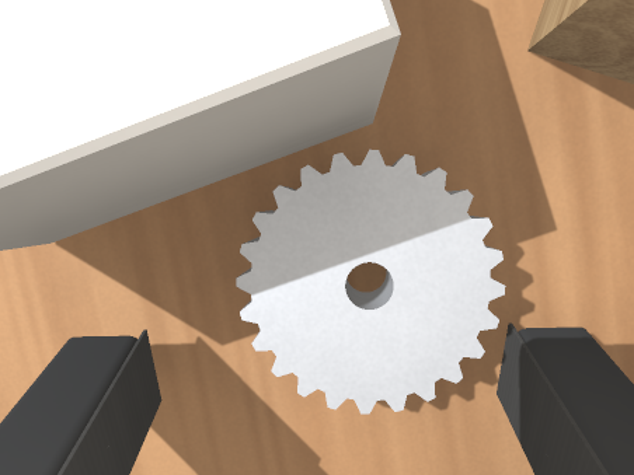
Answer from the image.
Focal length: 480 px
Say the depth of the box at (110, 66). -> 1.6 inches
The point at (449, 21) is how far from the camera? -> 3.4 inches
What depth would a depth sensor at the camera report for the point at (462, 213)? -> 2.9 inches
